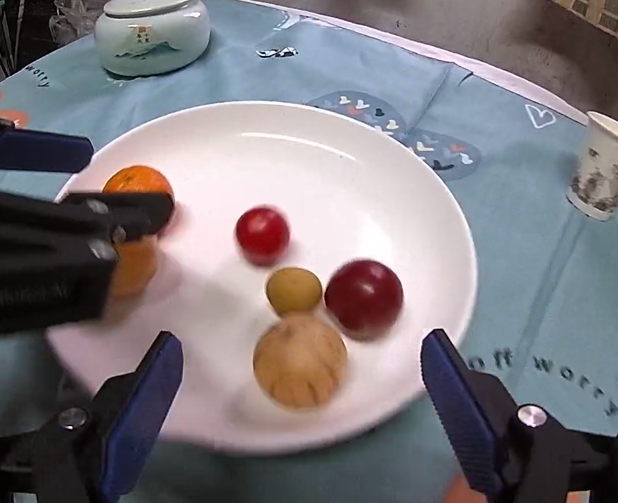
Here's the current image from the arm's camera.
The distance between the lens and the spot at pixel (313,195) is 273 millimeters.
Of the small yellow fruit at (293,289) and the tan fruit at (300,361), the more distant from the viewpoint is the small yellow fruit.
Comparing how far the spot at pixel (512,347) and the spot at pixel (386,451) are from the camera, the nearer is the spot at pixel (386,451).
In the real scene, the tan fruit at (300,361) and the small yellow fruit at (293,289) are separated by 44 millimeters, point to point.
